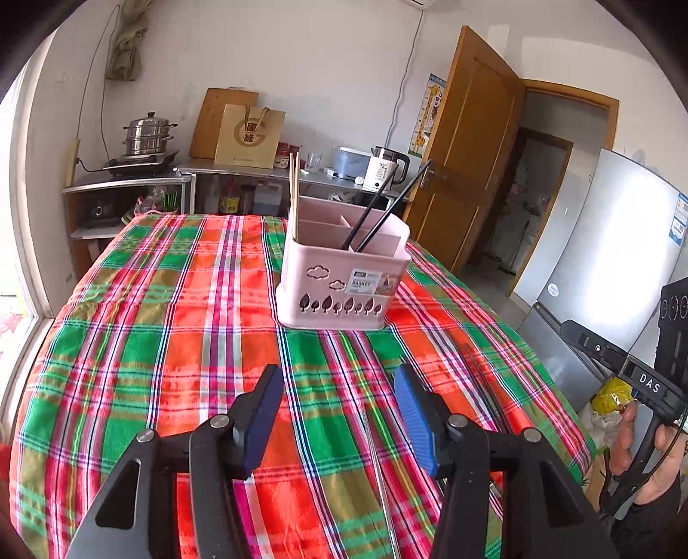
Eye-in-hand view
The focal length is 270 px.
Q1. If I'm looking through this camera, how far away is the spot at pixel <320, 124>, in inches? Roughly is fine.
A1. The depth is 53 inches.

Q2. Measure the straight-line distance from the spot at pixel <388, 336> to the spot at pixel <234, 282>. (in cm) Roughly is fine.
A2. Best guess: 23 centimeters.

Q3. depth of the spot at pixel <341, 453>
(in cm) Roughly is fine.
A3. Somewhere near 20 centimeters.

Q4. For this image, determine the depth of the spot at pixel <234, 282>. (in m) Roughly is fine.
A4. Close to 0.36 meters.

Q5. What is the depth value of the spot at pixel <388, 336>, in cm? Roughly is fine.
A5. Roughly 35 centimeters from the viewpoint.

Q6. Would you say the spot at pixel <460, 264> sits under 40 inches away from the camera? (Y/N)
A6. N.

